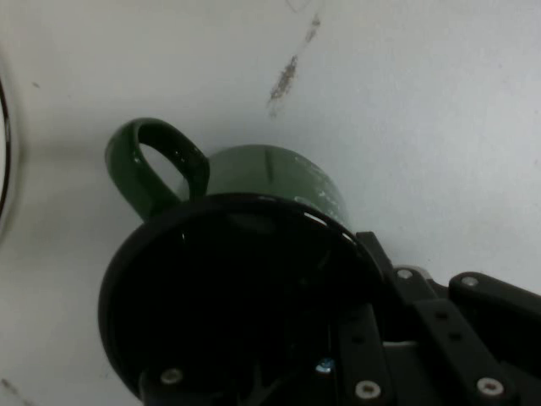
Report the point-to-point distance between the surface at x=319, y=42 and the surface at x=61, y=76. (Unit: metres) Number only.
0.116
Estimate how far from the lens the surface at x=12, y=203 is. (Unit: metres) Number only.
0.240
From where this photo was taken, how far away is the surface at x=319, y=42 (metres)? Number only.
0.224
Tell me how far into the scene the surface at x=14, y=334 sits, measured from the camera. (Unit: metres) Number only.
0.248
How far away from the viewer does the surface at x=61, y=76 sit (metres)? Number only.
0.231
